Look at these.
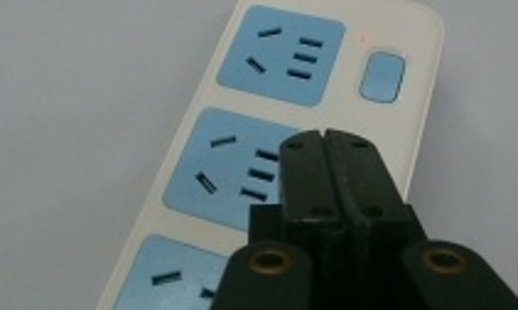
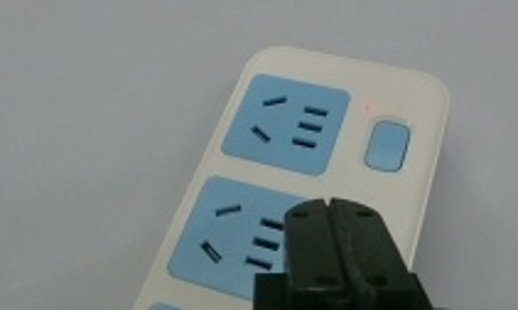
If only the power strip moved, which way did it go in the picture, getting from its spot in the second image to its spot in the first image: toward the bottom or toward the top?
toward the top

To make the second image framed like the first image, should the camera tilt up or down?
down

